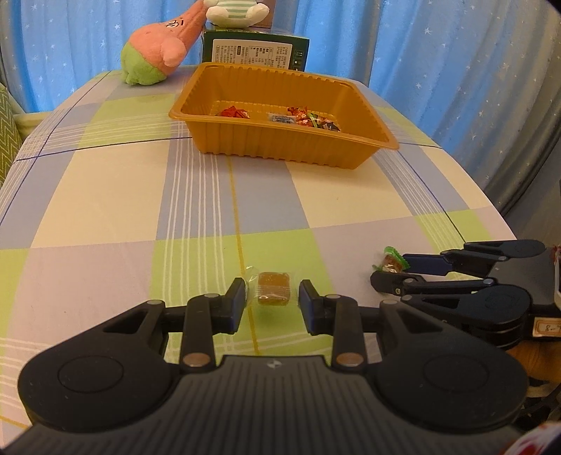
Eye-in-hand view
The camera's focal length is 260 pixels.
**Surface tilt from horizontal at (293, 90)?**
79 degrees

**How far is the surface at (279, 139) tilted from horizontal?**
69 degrees

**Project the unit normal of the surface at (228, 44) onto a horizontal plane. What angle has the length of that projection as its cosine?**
6 degrees

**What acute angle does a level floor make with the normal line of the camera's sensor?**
48 degrees

